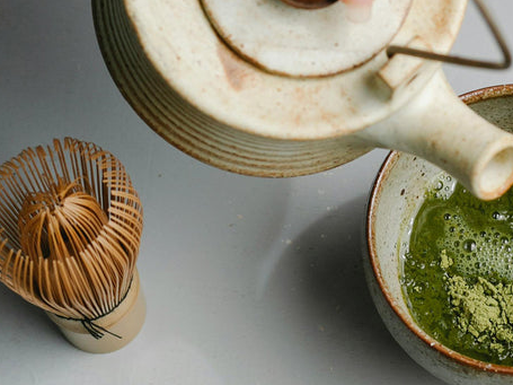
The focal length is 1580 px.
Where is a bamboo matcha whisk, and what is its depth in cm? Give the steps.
Location: (68, 239)
Endpoints: (26, 149), (116, 349)
Size in pixels = √((116 - 26)² + (349 - 149)²) = 219 px
Actual size ≈ 8.9 cm
Depth = focal length · actual size / size in pixels = 1580 · 8.9 / 219 = 64.2 cm
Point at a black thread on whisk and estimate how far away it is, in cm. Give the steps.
Location: (93, 323)
Endpoints: (83, 327), (134, 280)
Size in pixels = √((134 - 83)² + (327 - 280)²) = 69 px
Actual size ≈ 2.9 cm
Depth = focal length · actual size / size in pixels = 1580 · 2.9 / 69 = 66.4 cm
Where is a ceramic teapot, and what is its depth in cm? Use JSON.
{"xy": [272, 44], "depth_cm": 53.6}
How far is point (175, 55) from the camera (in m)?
0.532
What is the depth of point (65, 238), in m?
0.635
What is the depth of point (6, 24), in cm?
74.8
